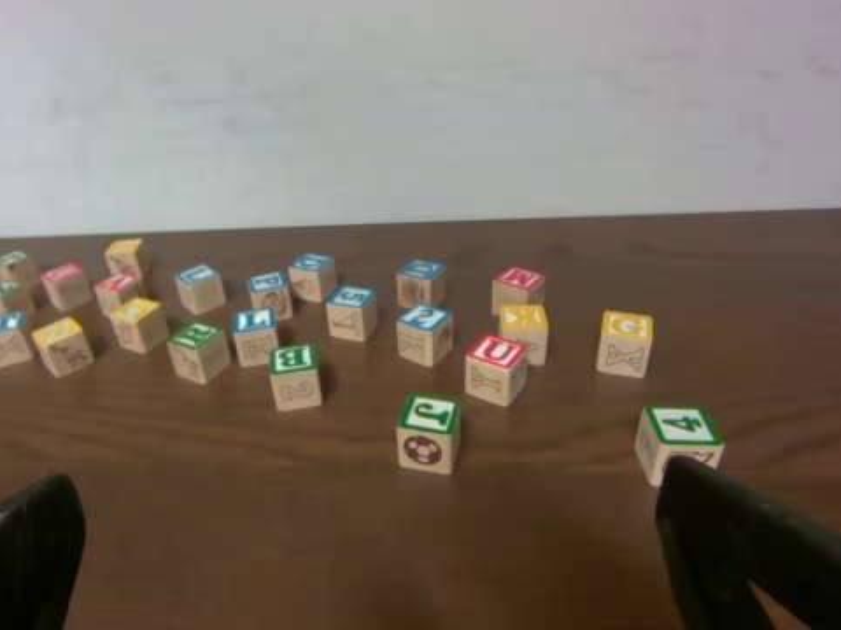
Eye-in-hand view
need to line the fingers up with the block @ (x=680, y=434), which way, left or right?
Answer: right
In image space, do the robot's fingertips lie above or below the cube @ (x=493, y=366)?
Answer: below
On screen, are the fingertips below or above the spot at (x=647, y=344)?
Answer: below
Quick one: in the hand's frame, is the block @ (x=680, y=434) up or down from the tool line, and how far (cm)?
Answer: down by 10.4 centimeters
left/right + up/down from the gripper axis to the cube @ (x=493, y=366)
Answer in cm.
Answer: right by 8.2 centimeters, down by 10.4 centimeters
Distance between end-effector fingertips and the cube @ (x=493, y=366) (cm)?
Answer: 26.8 centimeters
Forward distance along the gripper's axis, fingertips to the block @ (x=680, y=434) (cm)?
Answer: 16.4 centimeters
